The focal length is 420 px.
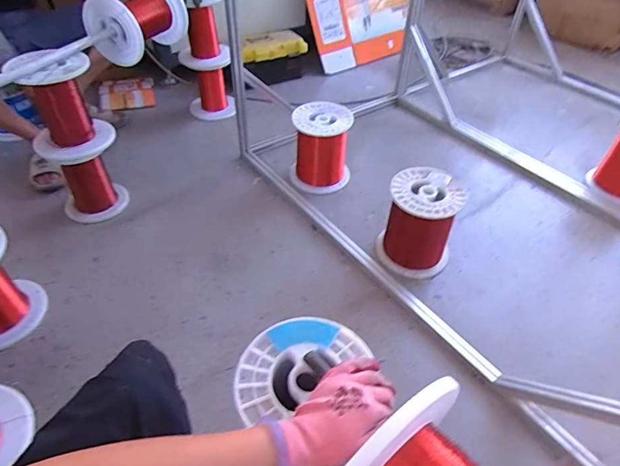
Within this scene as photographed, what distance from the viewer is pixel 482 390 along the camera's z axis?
959mm

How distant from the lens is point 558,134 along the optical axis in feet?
5.644

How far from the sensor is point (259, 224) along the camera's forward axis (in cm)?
135.1

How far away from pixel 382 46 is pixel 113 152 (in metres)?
1.414

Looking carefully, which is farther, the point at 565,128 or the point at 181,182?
the point at 565,128

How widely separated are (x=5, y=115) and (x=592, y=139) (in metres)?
2.103

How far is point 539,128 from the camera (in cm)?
176.0

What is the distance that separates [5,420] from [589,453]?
1063 millimetres

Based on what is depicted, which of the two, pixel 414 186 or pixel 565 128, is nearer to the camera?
pixel 414 186

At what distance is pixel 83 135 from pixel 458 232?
3.788ft

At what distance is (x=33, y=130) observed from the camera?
1353 mm

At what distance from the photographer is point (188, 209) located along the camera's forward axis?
140.9 cm

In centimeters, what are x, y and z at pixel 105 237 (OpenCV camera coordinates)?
(-61.8, 1.2, 127.8)

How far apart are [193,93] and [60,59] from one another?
83.4cm

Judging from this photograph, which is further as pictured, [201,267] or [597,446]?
[201,267]

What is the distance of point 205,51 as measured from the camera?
177.3cm

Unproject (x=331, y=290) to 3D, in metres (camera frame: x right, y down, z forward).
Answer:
(0.056, 0.151, 1.112)

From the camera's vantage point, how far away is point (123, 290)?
44.28 inches

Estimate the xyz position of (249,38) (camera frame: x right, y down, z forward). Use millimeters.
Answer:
(-291, -930, 2011)

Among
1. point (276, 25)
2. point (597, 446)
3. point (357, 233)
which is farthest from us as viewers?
point (276, 25)

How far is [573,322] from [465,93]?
1.213 metres

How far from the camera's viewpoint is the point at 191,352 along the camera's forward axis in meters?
1.004

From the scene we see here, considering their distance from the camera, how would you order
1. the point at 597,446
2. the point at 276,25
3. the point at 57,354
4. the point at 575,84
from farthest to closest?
the point at 276,25 > the point at 575,84 > the point at 57,354 > the point at 597,446
